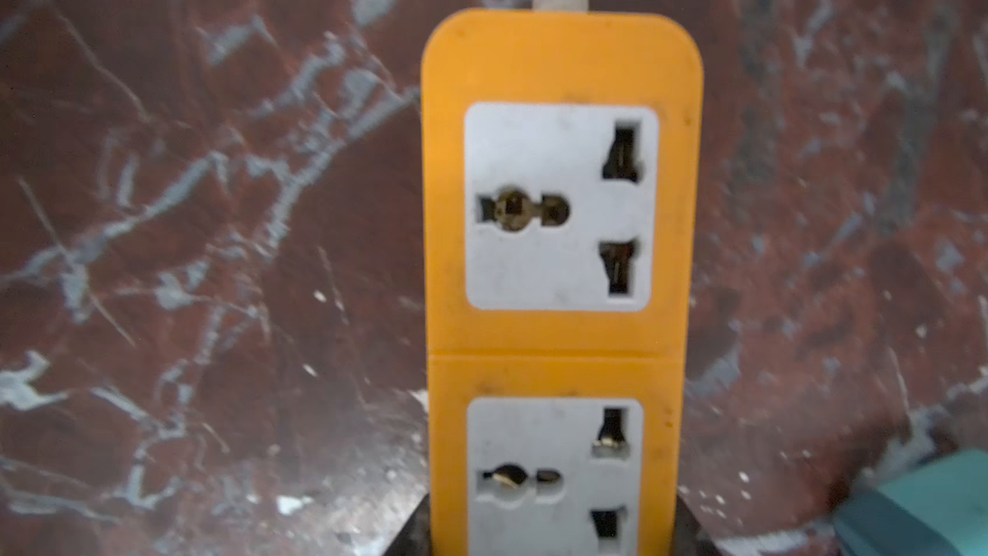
Seen from the wrist camera, is moving the yellow power strip toward the teal plug a move to the right or to the left?
Answer: right
If the teal plug were slid to the yellow power strip, which way would it move in the image, down or up?
Answer: up
